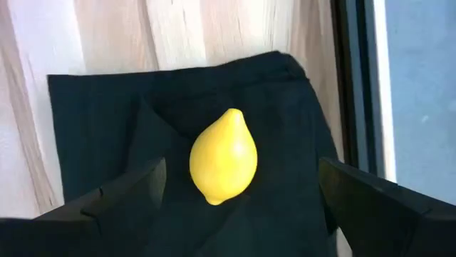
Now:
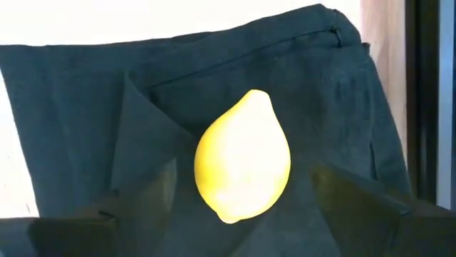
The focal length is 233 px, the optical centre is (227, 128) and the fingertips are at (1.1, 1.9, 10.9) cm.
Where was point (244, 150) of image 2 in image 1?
[225, 147]
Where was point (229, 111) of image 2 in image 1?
[214, 123]
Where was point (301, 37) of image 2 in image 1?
[264, 73]
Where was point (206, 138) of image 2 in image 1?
[198, 140]
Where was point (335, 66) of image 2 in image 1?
[288, 93]
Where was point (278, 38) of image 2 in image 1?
[249, 73]
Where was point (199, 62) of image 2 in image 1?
[193, 88]
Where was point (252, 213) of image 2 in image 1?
[230, 195]
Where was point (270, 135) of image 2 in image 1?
[243, 139]
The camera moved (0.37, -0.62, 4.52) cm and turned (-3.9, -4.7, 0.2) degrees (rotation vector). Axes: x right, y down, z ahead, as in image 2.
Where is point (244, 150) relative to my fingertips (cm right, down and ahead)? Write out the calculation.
Match in image 1: (225, 147)
Lens distortion: small
With the camera's turn undone = (225, 147) rotated by (3.9, 4.7, -0.2) degrees = (244, 131)
Disparity in y = 131 - 150 = -19 px
Pixels from centre = 131 - 128 = 3 px
Depth = (focal length * move down - pixels from centre * move ahead) / disparity = (233 * (-0.62) - 3 * 4.52) / (-19) = (-144.46 - 13.56) / (-19) = -158.02 / (-19) = 8.3 cm
Right of the camera = (x - centre x) * depth / focal length = (244 - 227) * 8.3 / 233 = 0.6 cm
Down from the camera = (y - centre y) * depth / focal length = (150 - 128) * 8.3 / 233 = 0.8 cm
From the fingertips = (right, down, depth) - fingertips = (0.6, 0.8, 8.3) - (1.1, 1.9, 10.9) = (-0.5, -1.1, -2.6) cm
Would closing now pinch that exact spot? no
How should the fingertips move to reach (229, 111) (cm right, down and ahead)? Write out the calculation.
Match in image 1: (214, 123)
Lens distortion: small
With the camera's turn undone = (214, 123) rotated by (3.9, 4.7, -0.2) degrees = (233, 107)
Disparity in x = 233 - 229 = 4 px, too small to triangulate
Estimated depth ~ 10.0 cm
Right of the camera = (x - centre x) * depth / focal length = (229 - 227) * 10.0 / 233 = 0.1 cm
Down from the camera = (y - centre y) * depth / focal length = (111 - 128) * 10.0 / 233 = -0.7 cm
From the fingertips = (right, down, depth) - fingertips = (0.1, -0.7, 10.0) - (1.1, 1.9, 10.9) = (-1.0, -2.6, -0.9) cm
Would closing now pinch that exact spot? no
